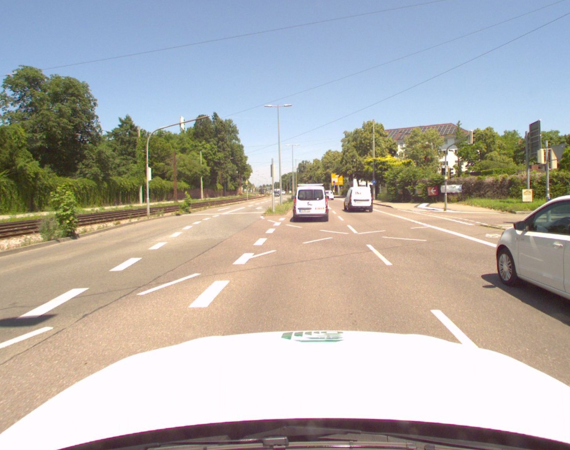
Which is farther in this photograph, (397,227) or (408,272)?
(397,227)

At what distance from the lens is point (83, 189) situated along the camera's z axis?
128 feet

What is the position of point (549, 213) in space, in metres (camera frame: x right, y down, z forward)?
(3.53, -0.14, 4.88)

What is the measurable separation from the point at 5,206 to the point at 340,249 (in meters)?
29.5

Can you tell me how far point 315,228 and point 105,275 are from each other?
354 inches

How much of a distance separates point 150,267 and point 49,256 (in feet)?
12.7

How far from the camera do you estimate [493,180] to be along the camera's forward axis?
101ft

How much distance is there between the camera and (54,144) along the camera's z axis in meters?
40.5

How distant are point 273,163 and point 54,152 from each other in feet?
100

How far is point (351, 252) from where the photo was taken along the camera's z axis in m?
9.15

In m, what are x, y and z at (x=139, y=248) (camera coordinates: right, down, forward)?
(-4.04, 0.62, 11.04)

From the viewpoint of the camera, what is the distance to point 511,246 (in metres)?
5.63

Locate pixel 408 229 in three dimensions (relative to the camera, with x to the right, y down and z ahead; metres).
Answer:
(4.76, 0.14, 14.33)

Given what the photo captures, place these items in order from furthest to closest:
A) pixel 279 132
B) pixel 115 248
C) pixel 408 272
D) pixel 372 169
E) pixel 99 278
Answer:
1. pixel 372 169
2. pixel 279 132
3. pixel 115 248
4. pixel 99 278
5. pixel 408 272

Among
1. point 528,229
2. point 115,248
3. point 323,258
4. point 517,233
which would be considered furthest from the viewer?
point 115,248

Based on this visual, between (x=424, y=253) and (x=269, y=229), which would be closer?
(x=424, y=253)

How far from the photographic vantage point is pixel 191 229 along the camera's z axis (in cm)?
1617

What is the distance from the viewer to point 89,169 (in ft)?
134

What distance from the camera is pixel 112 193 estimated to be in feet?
148

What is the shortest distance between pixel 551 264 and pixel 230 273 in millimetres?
5059

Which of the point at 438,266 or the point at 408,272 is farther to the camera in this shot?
the point at 438,266

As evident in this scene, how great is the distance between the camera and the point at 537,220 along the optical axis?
5.00 m

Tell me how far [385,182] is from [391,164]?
13.7ft
